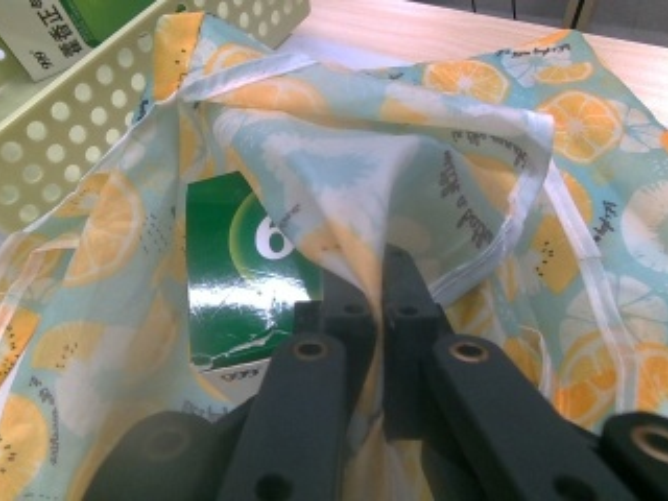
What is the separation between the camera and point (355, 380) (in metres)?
0.081

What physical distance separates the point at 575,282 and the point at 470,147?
96mm

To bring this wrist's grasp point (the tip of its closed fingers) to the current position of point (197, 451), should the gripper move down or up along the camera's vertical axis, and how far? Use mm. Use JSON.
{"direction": "down", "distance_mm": 18}

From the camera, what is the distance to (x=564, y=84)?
0.267 metres

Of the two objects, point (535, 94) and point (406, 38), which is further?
point (406, 38)

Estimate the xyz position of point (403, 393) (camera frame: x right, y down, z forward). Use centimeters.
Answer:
(1.2, 2.4, 7.8)

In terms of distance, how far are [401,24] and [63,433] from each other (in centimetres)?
35.4

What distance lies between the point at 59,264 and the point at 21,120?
0.073 metres

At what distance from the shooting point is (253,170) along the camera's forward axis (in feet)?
0.461

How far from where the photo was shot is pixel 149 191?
178 mm

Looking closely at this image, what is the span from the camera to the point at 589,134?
0.245m

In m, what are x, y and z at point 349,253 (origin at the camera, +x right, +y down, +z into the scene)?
(0.003, 0.001, 0.096)

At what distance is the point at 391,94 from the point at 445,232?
1.72 inches

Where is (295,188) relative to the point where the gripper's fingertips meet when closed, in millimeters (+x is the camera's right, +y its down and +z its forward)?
(-16, -22, 5)

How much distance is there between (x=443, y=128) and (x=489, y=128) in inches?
0.48

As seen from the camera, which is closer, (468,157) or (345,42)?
(468,157)

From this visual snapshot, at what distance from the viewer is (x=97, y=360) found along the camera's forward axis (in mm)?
176

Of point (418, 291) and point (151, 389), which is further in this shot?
point (151, 389)

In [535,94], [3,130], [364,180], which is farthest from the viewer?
[535,94]

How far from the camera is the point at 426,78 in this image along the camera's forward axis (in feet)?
0.929

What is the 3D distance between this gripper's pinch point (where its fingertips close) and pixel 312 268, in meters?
0.016

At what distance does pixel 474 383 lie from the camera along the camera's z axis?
0.063 meters

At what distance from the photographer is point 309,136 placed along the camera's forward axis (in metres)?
0.131

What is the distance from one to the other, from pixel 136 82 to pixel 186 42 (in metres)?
0.095

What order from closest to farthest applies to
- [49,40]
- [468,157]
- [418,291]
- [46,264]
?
[418,291] → [468,157] → [46,264] → [49,40]

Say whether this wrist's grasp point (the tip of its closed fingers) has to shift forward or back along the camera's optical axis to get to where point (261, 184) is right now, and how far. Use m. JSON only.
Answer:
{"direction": "forward", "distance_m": 0.023}

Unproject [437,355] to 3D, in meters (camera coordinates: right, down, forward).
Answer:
(0.016, 0.016, 0.069)
